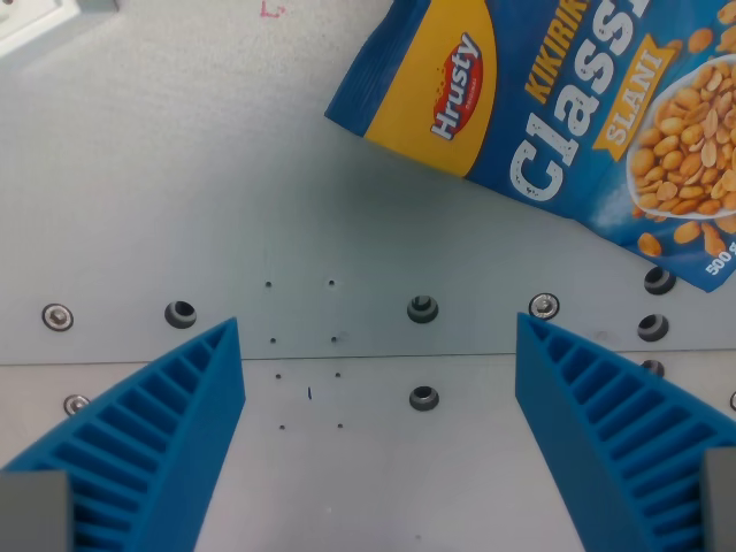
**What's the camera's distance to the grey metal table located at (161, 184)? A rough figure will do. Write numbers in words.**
Three hundred seventy-eight millimetres.

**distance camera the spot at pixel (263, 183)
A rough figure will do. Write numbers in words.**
Three hundred seventy-nine millimetres.

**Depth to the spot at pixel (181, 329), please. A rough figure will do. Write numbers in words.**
Four hundred sixteen millimetres.

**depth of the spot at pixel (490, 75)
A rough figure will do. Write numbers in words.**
Three hundred twenty-six millimetres.

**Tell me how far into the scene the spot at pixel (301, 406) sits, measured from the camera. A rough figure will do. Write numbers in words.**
Four hundred forty-one millimetres.

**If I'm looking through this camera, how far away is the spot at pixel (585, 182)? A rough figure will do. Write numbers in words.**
Three hundred fifty-four millimetres.

